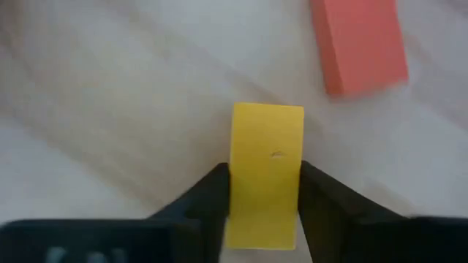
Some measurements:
Input: Where along the depth axis is the red bar block at (x=358, y=32), counting from the camera? (Unit: inches)
Output: 3.8 inches.
Input: 3 inches of clearance, enough for the yellow block at (x=267, y=134)?
Output: Yes.
Input: Okay, and how long is the yellow block at (x=267, y=134)? (Unit: inches)
Output: 2.3 inches.
